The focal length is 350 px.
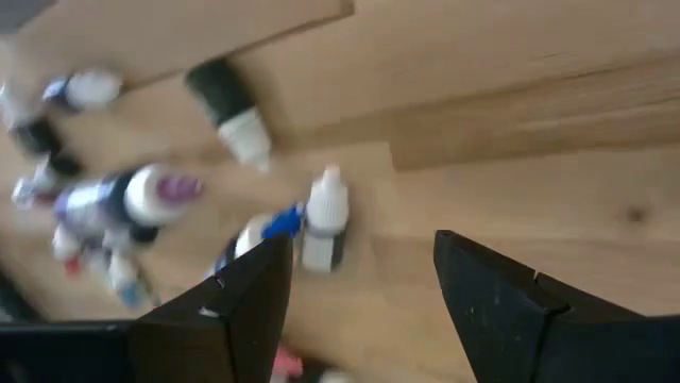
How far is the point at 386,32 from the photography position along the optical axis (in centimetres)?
11.0

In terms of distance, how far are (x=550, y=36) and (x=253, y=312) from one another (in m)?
0.103

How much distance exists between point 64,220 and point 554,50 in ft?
0.884

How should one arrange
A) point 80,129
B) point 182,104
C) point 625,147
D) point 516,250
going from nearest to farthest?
point 625,147
point 516,250
point 182,104
point 80,129

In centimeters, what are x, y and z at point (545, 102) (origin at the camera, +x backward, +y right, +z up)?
(-10.1, 6.1, 2.6)

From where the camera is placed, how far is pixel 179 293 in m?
0.265

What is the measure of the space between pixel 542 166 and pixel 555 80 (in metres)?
0.027

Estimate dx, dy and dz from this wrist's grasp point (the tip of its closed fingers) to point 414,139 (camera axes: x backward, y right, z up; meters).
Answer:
(-0.015, 0.017, 0.037)

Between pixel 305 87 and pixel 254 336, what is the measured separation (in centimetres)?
9.2

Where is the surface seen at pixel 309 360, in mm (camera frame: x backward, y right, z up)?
(-233, -20, -114)

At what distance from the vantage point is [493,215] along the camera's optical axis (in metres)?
0.126

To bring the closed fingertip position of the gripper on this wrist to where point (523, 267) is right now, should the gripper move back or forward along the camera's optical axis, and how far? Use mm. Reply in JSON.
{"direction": "back", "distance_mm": 31}

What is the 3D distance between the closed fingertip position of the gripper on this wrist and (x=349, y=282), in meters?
0.074

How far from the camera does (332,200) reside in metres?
0.147

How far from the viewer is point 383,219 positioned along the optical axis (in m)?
0.148

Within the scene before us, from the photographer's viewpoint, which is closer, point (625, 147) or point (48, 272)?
point (625, 147)

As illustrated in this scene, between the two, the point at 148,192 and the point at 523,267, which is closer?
the point at 523,267

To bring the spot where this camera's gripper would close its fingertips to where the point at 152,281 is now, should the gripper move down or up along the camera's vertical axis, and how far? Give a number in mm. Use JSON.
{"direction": "down", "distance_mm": 54}

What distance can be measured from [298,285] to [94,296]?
0.281m

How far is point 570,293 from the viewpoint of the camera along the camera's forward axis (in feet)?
0.213

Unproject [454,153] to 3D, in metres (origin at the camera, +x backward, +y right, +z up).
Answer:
(-0.121, 0.040, 0.013)

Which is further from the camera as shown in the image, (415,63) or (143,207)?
(143,207)

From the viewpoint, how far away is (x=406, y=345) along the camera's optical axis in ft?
0.599

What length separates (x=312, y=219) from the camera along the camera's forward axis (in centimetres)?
15.2

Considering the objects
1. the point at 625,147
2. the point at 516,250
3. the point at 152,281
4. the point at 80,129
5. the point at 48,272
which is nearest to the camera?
the point at 625,147

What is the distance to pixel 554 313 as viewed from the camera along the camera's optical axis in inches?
2.28
